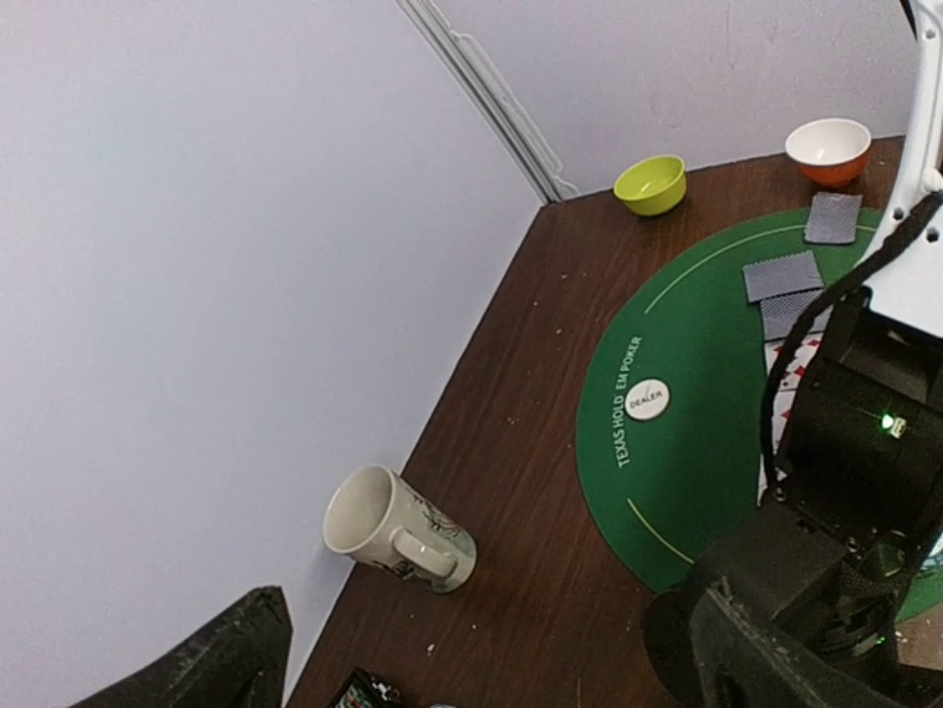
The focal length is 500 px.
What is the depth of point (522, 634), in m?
0.40
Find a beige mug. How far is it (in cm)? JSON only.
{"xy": [377, 539], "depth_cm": 39.0}
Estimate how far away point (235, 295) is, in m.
0.50
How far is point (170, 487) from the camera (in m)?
0.44
